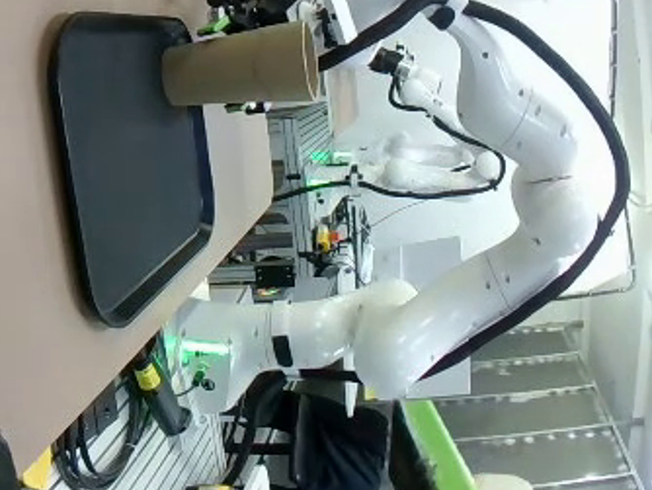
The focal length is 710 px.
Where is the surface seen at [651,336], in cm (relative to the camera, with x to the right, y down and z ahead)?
(195.7, 57.8, 393.5)

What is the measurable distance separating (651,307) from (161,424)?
369.2cm

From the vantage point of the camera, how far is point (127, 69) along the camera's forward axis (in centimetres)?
62.0

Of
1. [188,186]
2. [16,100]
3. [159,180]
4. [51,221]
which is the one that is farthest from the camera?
[188,186]

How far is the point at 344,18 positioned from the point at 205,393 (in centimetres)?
63.9

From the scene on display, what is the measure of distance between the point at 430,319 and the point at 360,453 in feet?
7.756

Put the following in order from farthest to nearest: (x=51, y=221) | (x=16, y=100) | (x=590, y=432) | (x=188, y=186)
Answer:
(x=590, y=432) → (x=188, y=186) → (x=51, y=221) → (x=16, y=100)

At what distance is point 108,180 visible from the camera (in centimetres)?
57.5

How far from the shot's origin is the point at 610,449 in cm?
400.4

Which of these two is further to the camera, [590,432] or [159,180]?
[590,432]

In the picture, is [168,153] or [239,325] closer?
[168,153]

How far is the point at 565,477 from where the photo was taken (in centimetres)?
383.7

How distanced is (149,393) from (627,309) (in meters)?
4.167

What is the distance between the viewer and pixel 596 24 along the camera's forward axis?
3.989 metres

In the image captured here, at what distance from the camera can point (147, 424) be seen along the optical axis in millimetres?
976

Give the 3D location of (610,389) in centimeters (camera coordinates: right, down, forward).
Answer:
(193.1, 99.4, 447.9)

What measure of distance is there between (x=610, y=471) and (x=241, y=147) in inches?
143.60

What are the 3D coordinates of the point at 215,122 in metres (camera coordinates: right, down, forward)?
(-0.142, -0.160, 0.903)

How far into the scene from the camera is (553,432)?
423.2cm

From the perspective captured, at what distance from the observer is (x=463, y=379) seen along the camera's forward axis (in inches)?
98.13

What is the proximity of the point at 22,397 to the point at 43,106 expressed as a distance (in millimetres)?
210

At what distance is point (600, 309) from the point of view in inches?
185.79
